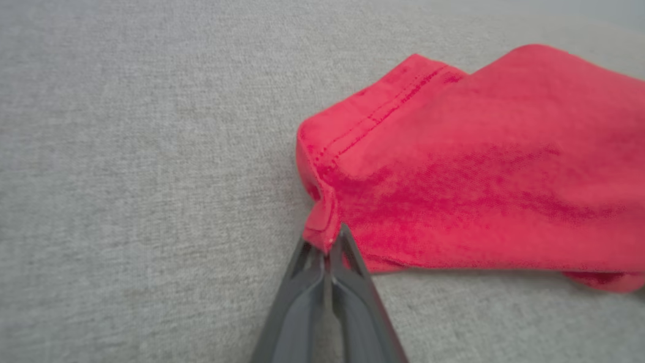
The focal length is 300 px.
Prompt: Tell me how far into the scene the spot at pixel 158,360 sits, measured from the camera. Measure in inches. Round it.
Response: 3 inches

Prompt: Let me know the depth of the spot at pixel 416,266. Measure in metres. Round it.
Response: 0.10 metres

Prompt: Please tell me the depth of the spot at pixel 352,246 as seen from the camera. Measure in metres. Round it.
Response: 0.09 metres

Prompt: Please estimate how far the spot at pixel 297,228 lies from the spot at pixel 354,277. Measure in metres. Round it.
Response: 0.03 metres

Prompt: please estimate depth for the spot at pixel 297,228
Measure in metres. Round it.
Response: 0.10 metres

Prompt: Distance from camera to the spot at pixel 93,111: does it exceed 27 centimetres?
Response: no

